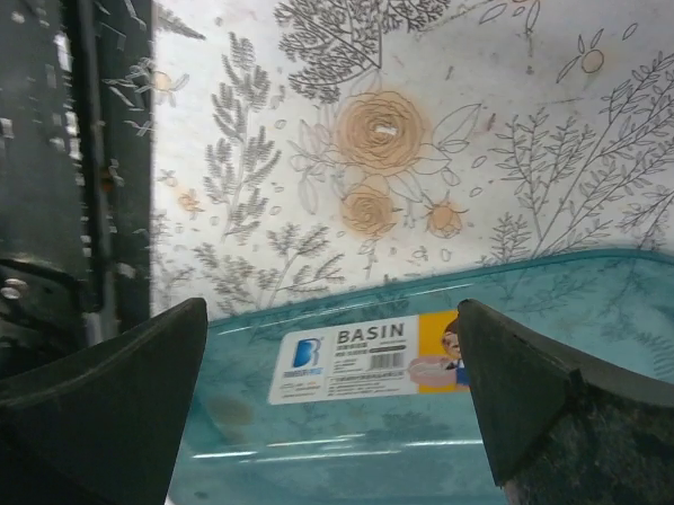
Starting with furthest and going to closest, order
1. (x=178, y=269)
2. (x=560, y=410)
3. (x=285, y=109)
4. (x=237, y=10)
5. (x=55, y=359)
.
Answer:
1. (x=55, y=359)
2. (x=178, y=269)
3. (x=285, y=109)
4. (x=237, y=10)
5. (x=560, y=410)

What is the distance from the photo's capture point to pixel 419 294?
0.254 m

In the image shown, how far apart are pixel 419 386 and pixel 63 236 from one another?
22.6 cm

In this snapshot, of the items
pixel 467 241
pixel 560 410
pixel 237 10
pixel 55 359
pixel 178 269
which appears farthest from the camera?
pixel 55 359

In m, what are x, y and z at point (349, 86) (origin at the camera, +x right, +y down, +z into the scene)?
(0.006, -0.072, 0.193)

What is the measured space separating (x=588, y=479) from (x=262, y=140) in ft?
0.607

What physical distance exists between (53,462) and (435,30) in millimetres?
182

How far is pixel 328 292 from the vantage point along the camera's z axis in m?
0.264

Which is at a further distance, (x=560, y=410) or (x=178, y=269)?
(x=178, y=269)

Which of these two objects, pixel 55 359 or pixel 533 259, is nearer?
pixel 533 259

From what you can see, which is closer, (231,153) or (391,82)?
(391,82)

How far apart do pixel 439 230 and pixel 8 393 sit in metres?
0.193

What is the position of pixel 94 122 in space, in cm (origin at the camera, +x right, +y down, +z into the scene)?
(-12.7, -6.8, 22.8)

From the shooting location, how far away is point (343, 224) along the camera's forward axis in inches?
9.22

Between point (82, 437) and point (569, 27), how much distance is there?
20.1 centimetres

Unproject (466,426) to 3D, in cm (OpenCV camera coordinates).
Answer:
(9.4, 12.7, 32.0)

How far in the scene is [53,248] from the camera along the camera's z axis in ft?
0.891

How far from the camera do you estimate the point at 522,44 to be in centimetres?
17.4

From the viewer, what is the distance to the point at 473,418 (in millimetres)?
313

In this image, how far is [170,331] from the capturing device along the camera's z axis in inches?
4.64

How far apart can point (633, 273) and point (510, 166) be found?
0.301 feet

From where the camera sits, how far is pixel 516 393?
102 mm

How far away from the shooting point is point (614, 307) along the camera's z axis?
9.44 inches
